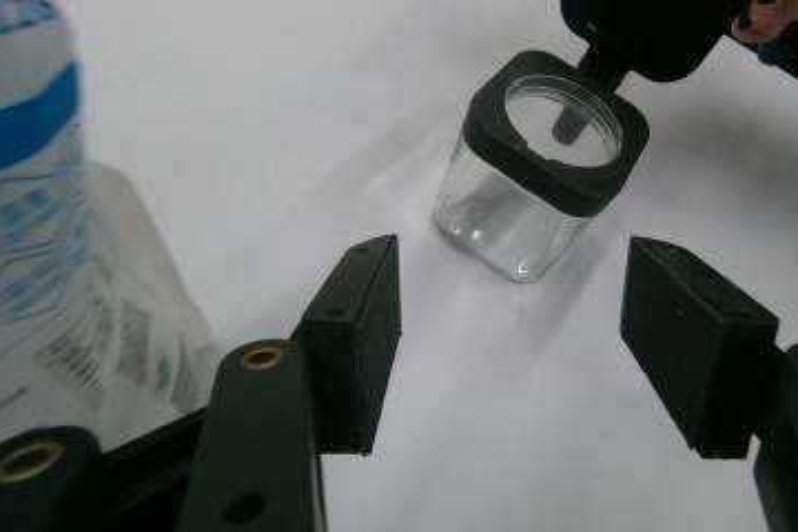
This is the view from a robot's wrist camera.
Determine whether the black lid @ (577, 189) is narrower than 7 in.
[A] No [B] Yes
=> [B]
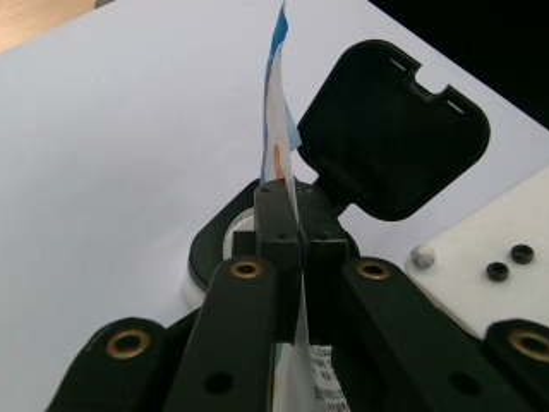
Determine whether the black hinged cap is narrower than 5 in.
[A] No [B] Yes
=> [B]
